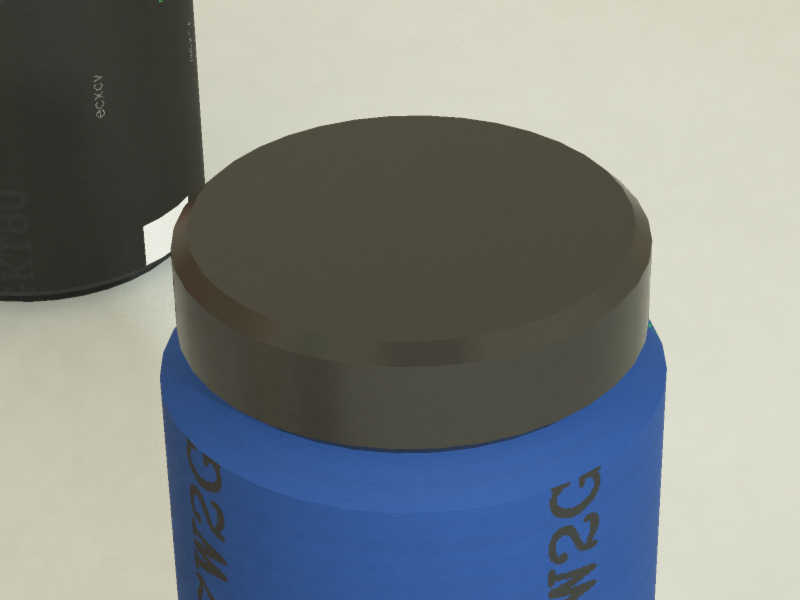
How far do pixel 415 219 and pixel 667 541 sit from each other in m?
0.180

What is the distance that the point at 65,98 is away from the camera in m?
0.499

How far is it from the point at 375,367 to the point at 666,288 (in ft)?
0.889

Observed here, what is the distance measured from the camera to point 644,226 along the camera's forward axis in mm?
287

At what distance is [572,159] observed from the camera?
299mm

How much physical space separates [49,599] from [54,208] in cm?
10.3

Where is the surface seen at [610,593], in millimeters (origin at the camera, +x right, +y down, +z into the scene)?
(25, 35, 291)

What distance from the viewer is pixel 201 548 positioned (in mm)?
291

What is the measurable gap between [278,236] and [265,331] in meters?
0.019

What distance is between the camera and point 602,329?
0.273m

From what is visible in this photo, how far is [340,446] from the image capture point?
27.3 centimetres

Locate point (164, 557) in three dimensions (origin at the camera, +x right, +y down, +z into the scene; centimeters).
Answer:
(-4.4, 4.8, 45.0)

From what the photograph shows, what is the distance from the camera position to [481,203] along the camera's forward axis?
0.290 m

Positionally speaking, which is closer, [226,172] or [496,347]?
[496,347]

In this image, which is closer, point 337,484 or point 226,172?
point 337,484

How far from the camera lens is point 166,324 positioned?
51.8cm

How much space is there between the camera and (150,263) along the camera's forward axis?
0.530m

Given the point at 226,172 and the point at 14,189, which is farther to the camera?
the point at 14,189

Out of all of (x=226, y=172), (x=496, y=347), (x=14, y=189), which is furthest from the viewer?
(x=14, y=189)

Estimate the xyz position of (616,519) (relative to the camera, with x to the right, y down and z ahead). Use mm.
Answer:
(26, 26, 285)

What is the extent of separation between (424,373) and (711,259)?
28.2 centimetres

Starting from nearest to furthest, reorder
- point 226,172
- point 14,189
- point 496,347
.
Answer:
point 496,347
point 226,172
point 14,189

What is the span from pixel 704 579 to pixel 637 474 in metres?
0.161
